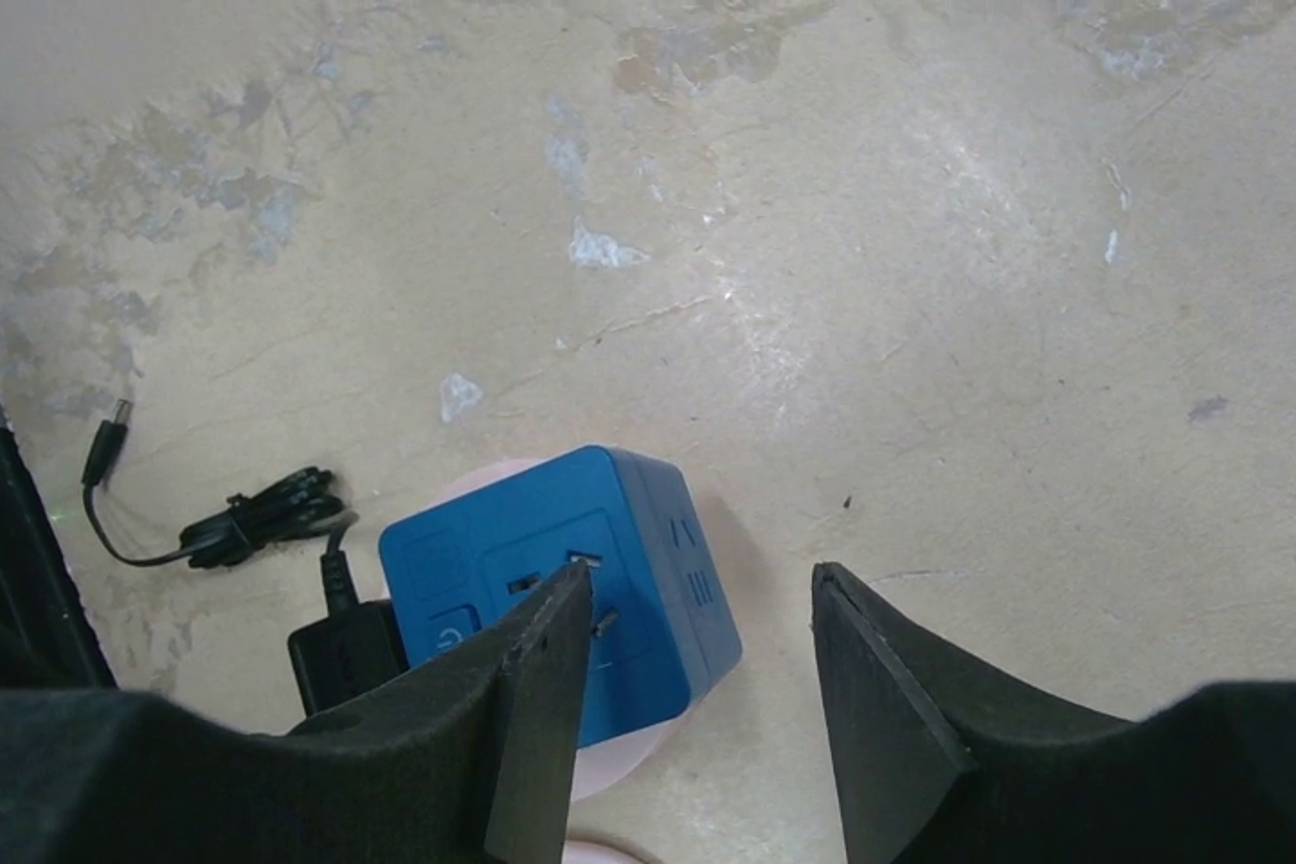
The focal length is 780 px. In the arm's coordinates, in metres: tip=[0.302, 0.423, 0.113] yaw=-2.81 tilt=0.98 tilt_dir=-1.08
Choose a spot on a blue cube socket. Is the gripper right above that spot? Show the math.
Blue cube socket: at (598, 508)
Going straight down, the gripper lands at: (775, 575)
Gap right in the image ≈ -0.024 m
Gap up in the image ≈ 0.016 m
Image right, in the arm's axes = (cos(yaw), sin(yaw)) = (cos(-2.81), sin(-2.81)) = (-0.946, -0.326)
Image up, in the arm's axes = (-sin(yaw), cos(yaw)) = (0.326, -0.946)
Move = gap right × image right + gap up × image up = -0.024 × (-0.946, -0.326) + 0.016 × (0.326, -0.946) = (0.028, -0.007) m
New position = tip + move = (0.302, 0.423) + (0.028, -0.007) = (0.330, 0.416) m
Length of the move = √(0.028² + (-0.007)²) = 0.029 m
Lined up (within 0.02 m)? 0.029 ≥ 0.02, so no
